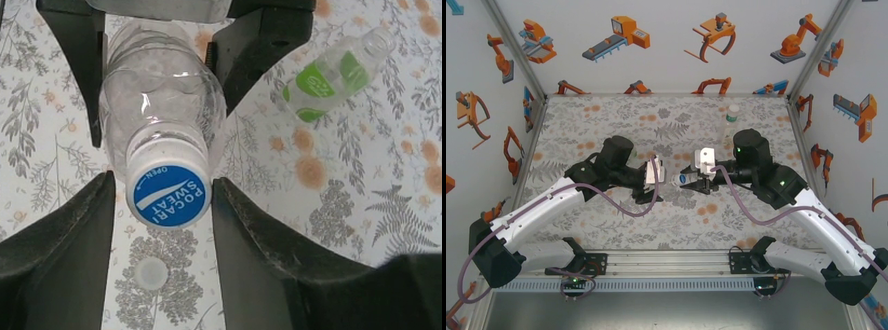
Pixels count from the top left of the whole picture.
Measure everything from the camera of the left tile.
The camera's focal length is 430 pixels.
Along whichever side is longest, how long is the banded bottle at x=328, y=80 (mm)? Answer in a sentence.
Judging from the image, the banded bottle at x=328, y=80 is about 136mm long.
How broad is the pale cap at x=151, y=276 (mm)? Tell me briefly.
The pale cap at x=151, y=276 measures 34mm across.
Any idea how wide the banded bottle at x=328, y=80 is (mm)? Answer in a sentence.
A grasp on the banded bottle at x=328, y=80 requires a jaw opening of about 58mm.
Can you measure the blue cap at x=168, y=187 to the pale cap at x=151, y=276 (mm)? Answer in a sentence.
A straight line from the blue cap at x=168, y=187 to the pale cap at x=151, y=276 would be 301mm long.
